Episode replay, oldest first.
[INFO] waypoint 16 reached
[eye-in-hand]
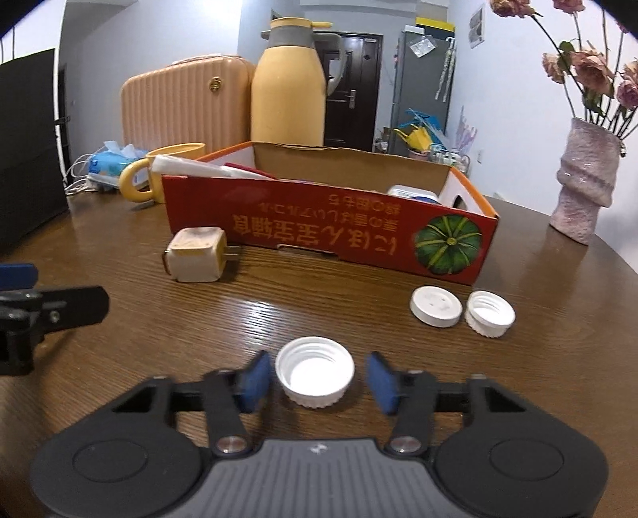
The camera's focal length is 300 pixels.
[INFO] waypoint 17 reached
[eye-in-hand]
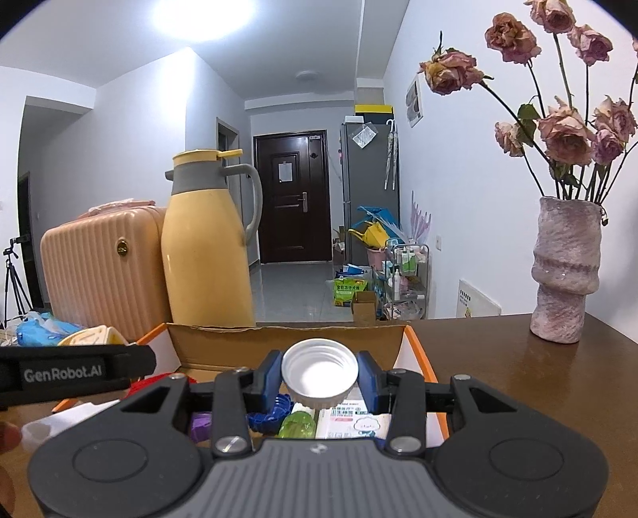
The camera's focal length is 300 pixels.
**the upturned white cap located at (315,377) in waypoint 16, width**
~1.5 inches

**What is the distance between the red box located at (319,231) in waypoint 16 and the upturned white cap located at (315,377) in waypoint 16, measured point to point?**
~6.0 inches

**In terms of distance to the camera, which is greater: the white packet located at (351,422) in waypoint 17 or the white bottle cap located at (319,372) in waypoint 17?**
the white packet

